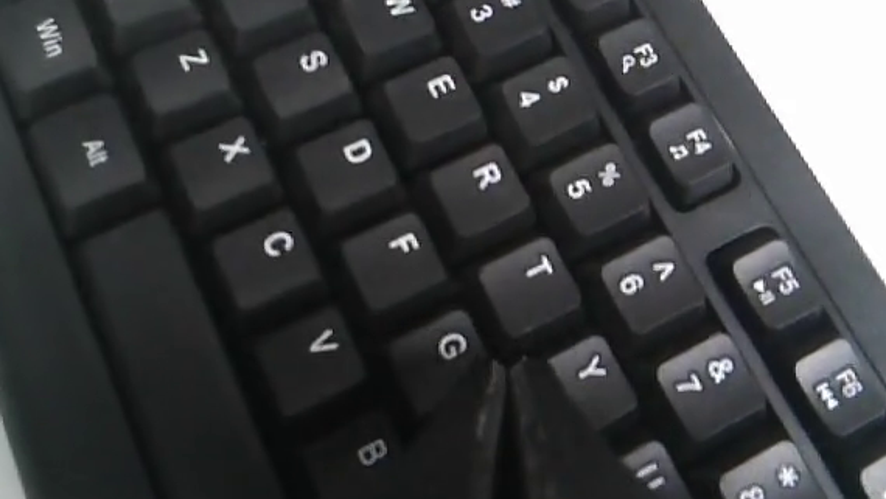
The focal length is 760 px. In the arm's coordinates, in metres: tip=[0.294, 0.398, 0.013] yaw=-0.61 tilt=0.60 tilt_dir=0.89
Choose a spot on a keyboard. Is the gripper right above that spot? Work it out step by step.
Keyboard: at (359, 165)
Going straight down, the gripper lands at: (505, 458)
Gap right in the picture ≈ -0.027 m
Gap up in the picture ≈ 0.049 m
Picture right, in the arm's axes = (cos(yaw), sin(yaw)) = (cos(-0.61), sin(-0.61)) = (0.820, -0.573)
Picture up, in the arm's axes = (-sin(yaw), cos(yaw)) = (0.573, 0.820)
Move = gap right · picture right + gap up · picture up = -0.027 · (0.820, -0.573) + 0.049 · (0.573, 0.820) = (0.006, 0.056) m
Goal = tip + move = (0.294, 0.398) + (0.006, 0.056) = (0.300, 0.454) m
Length of the move = √(0.006² + 0.056²) = 0.056 m
Lined up (within 0.02 m)? 0.056 ≥ 0.02, so no
